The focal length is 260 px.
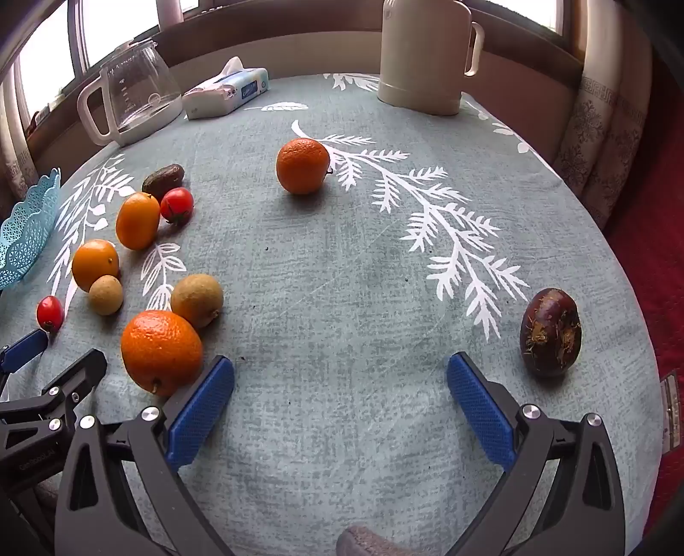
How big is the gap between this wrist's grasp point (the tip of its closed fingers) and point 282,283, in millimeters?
47

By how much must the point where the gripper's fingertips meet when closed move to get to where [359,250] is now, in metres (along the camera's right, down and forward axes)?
(0.010, -0.054, 0.016)

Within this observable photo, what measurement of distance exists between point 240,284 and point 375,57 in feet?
1.960

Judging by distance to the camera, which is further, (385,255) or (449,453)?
(385,255)

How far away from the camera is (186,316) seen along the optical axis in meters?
0.107

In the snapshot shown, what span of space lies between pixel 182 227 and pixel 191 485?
0.538 ft

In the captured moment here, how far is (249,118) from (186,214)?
18.3 cm

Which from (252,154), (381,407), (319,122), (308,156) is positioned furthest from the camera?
(319,122)

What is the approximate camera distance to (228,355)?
0.370 ft

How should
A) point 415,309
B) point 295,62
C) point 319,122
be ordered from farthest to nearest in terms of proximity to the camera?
point 295,62
point 319,122
point 415,309

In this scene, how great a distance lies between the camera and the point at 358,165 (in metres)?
0.195

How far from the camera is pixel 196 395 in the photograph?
7.8cm

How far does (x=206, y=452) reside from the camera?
0.275ft

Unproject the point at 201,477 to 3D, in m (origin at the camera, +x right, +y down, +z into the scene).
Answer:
(-0.058, 0.082, 0.076)

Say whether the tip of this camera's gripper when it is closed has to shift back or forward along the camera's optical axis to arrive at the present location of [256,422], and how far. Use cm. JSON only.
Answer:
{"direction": "back", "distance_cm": 3.4}

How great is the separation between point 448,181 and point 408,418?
17.1 cm

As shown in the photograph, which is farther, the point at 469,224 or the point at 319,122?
the point at 319,122

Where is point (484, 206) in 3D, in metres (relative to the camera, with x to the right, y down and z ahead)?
(0.108, -0.057, 0.169)

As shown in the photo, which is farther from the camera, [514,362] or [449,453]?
[514,362]

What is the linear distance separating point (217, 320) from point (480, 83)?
749mm

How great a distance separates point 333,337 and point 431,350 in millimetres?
46

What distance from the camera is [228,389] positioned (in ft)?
0.325

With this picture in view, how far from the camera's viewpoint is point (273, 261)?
0.144 m

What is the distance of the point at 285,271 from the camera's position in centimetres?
14.0

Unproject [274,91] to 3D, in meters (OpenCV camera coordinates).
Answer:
(-0.112, -0.328, 0.355)

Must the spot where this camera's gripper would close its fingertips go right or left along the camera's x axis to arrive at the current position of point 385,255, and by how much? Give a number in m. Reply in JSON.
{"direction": "right", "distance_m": 0.024}

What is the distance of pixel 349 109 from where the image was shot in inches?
10.53
